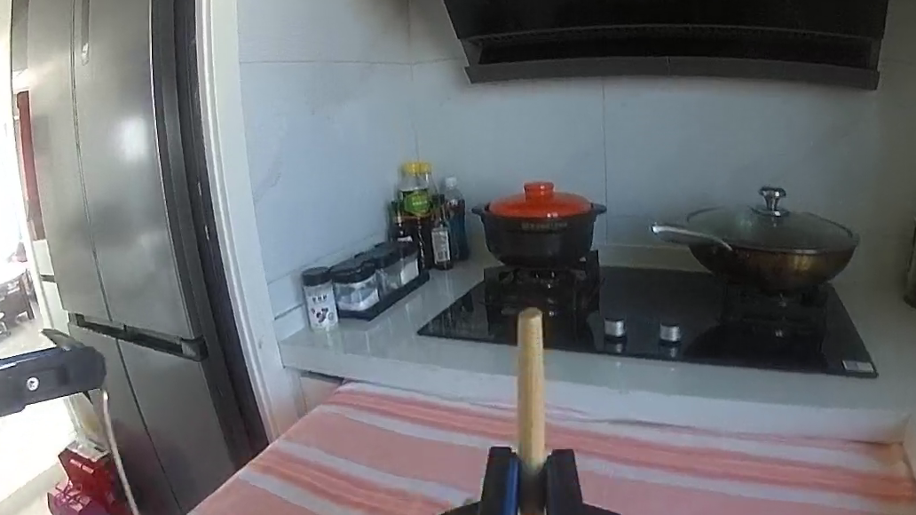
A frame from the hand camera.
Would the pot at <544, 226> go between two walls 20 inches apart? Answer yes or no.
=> Yes
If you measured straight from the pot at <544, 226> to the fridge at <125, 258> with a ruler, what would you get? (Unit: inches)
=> 36.1 inches
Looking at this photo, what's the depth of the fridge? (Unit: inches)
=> 37.9 inches
